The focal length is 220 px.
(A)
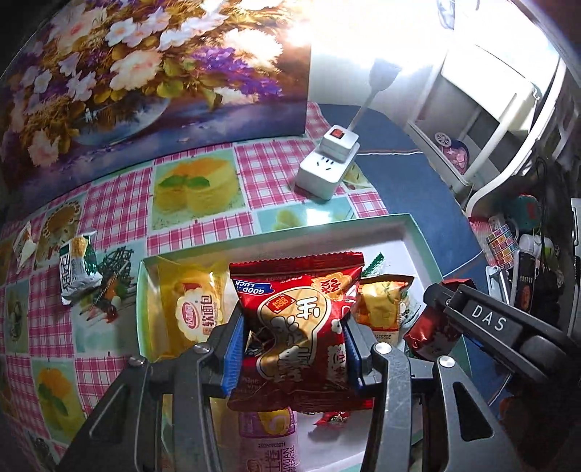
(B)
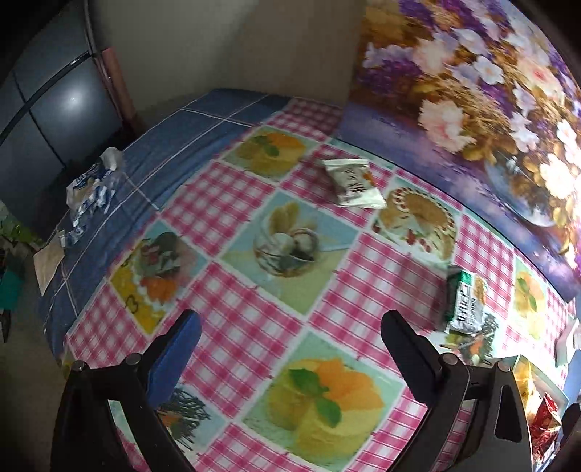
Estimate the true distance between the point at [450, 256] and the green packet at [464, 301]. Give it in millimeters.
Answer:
71 mm
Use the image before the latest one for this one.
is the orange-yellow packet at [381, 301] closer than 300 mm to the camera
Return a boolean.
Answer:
True
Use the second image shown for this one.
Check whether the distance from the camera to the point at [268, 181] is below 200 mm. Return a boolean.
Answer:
False
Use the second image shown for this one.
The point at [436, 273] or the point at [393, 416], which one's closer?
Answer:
The point at [393, 416]
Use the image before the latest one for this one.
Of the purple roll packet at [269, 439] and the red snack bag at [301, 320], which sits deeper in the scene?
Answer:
The purple roll packet
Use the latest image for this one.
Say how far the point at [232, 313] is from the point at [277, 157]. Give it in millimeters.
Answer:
231 mm
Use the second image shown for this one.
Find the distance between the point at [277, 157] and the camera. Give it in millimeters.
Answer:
317 mm
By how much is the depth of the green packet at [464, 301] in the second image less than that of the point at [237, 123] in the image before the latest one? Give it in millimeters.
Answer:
104 mm
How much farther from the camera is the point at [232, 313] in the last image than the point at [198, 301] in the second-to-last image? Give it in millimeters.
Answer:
62 mm
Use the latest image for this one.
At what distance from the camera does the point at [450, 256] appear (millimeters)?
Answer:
226 mm
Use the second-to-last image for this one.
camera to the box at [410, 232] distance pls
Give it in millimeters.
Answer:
236 mm
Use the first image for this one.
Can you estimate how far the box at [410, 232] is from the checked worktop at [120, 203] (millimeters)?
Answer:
370 mm
